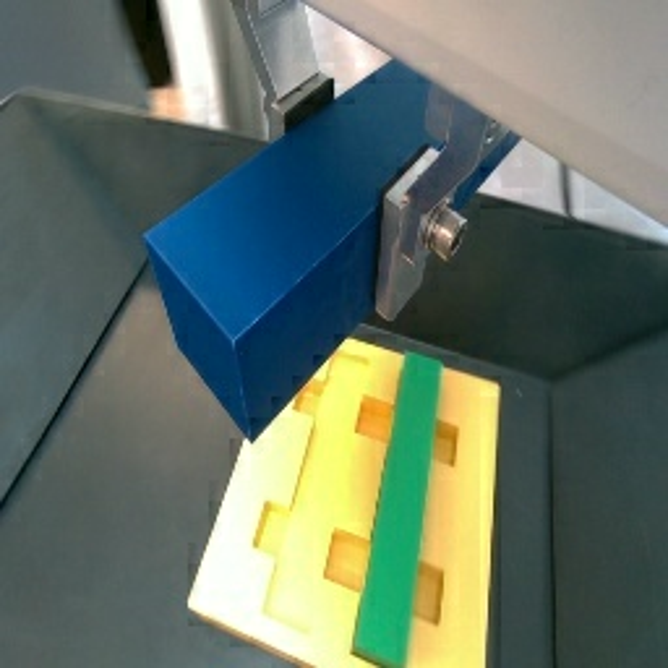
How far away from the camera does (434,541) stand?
1.120 ft

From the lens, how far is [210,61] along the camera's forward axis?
0.491m

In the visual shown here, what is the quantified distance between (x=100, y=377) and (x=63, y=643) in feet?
0.692

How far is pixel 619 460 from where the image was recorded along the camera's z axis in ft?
1.204

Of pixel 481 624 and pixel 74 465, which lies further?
pixel 74 465

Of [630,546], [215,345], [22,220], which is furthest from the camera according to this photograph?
[22,220]

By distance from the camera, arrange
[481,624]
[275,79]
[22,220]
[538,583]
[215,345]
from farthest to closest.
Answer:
[22,220] > [538,583] > [481,624] > [275,79] > [215,345]

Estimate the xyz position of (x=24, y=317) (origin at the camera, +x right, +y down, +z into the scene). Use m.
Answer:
(-0.338, -0.014, 0.451)

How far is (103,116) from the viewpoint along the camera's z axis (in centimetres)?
47.3

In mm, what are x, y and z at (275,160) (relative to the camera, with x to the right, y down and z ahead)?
(-17, -42, 133)

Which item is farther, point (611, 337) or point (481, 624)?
point (611, 337)

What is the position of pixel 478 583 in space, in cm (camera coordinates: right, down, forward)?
(12.2, 15.1, 32.5)

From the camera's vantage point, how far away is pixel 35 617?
14.39 inches

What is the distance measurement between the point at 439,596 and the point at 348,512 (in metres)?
0.089

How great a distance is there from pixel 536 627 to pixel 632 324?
0.238 metres

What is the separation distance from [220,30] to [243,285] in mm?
443

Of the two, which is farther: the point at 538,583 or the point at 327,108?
the point at 538,583

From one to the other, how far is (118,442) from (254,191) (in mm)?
396

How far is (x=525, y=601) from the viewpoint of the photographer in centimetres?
36.8

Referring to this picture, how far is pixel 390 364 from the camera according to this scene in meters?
0.421

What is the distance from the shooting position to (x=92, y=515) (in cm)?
40.7

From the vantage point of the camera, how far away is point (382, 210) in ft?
0.410

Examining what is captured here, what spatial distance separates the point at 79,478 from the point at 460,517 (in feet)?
1.255
